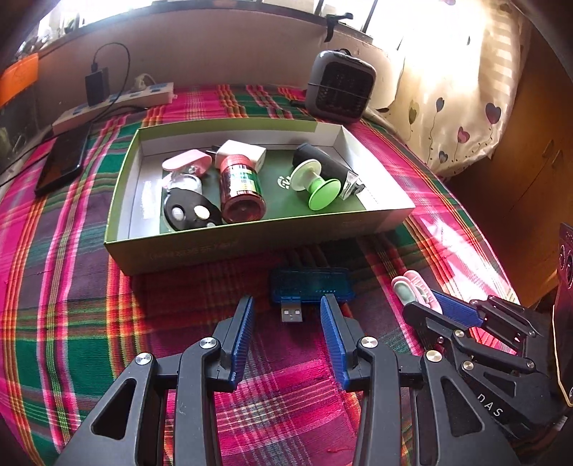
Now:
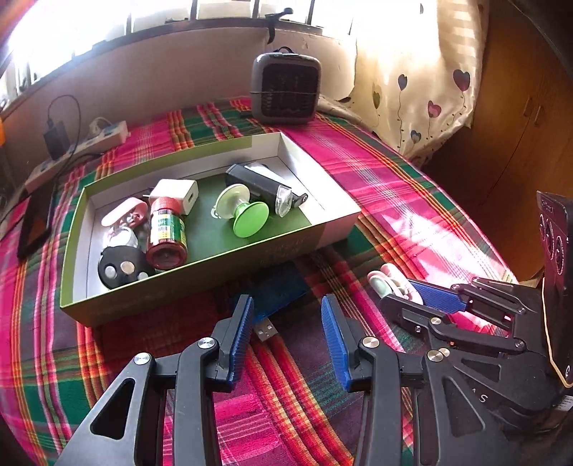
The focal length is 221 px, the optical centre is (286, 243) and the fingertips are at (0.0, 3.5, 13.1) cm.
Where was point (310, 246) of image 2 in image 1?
[371, 228]
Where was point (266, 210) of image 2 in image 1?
[338, 189]
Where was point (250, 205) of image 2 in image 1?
[328, 180]
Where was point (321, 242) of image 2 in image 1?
[381, 226]
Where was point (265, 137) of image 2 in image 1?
[328, 126]
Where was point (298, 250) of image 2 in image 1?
[362, 229]
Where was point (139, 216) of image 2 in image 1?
[201, 170]
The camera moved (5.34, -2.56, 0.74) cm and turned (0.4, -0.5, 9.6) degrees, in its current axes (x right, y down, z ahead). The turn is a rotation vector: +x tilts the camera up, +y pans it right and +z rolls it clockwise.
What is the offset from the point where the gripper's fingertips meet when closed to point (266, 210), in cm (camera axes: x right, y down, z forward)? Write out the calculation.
In image 1: (338, 189)
Lens distortion: small
Corrected for the turn = (338, 189) rotated by (-0.4, 0.5, -9.6) degrees = (330, 182)
Disparity in x = 330 - 266 = 64 px
Pixels from centre = 330 - 286 = 44 px
Depth = (focal length * move right - pixels from centre * move ahead) / disparity = (221 * 5.34 - 44 * 0.74) / 64 = (1180.14 - 32.56) / 64 = 1147.58 / 64 = 17.9 cm
Right of the camera = (x - centre x) * depth / focal length = (266 - 286) * 17.9 / 221 = -1.6 cm
Down from the camera = (y - centre y) * depth / focal length = (210 - 243) * 17.9 / 221 = -2.7 cm
From the fingertips = (right, down, depth) - fingertips = (-1.6, -2.7, 17.9) - (0.0, 3.5, 13.1) = (-1.6, -6.2, 4.8) cm
Between the fingers? no
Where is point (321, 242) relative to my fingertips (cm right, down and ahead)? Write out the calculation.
In image 1: (381, 226)
Lens distortion: too large to triangulate
Estimated depth: about 17.7 cm
Right of the camera = (x - centre x) * depth / focal length = (321 - 286) * 17.7 / 221 = 2.8 cm
Down from the camera = (y - centre y) * depth / focal length = (242 - 243) * 17.7 / 221 = -0.1 cm
From the fingertips = (right, down, depth) - fingertips = (2.8, -0.1, 17.7) - (0.0, 3.5, 13.1) = (2.8, -3.6, 4.6) cm
Between the fingers? no
